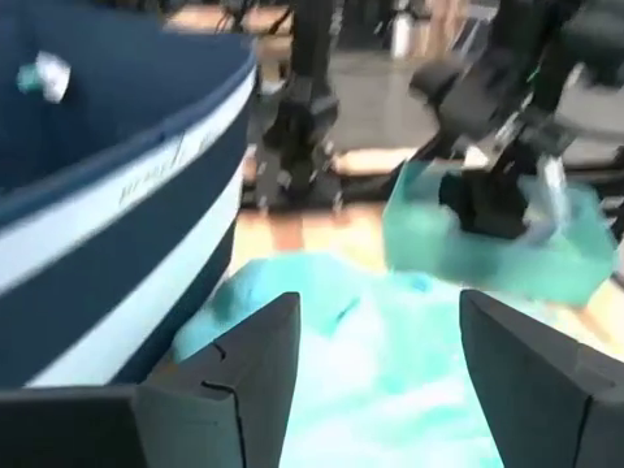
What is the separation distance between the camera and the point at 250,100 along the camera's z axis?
1.198ft

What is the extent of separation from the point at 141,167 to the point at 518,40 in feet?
1.129

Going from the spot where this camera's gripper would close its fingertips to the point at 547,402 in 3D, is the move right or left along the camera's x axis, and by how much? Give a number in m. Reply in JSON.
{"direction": "right", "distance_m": 0.019}

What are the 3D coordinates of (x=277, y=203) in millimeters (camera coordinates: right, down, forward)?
(-48, -44, 614)

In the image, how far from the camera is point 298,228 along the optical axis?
0.591 meters

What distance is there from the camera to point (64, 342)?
0.222 meters

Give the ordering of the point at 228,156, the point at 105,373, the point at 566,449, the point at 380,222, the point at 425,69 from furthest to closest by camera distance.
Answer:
the point at 380,222
the point at 425,69
the point at 228,156
the point at 105,373
the point at 566,449

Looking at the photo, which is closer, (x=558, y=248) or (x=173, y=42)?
(x=173, y=42)

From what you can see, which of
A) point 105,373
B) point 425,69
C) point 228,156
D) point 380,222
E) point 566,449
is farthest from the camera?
point 380,222

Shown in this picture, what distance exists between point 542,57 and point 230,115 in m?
0.293

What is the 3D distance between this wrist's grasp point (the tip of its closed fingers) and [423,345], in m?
0.242

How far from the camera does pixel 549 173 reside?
584 mm

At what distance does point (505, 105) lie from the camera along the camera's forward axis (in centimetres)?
40.0

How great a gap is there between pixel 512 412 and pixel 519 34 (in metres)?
0.390

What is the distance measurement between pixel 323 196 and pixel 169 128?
40.4cm

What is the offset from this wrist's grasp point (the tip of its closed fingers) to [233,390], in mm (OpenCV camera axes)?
(-30, 2, -48)

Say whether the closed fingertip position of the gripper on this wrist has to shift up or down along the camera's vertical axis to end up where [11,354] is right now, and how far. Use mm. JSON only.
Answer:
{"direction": "down", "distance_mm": 32}

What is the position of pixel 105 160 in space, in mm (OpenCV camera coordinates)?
(-90, -32, 194)

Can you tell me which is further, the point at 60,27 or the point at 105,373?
the point at 60,27

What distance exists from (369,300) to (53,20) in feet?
1.322

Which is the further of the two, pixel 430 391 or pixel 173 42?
pixel 173 42

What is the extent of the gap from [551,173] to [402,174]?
22.0 centimetres

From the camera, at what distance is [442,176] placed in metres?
0.608

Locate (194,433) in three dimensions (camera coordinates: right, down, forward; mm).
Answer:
(-13, 22, 47)

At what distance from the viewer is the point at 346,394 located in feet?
1.027

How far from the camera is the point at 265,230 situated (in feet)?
1.925

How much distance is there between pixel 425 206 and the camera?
62.6 centimetres
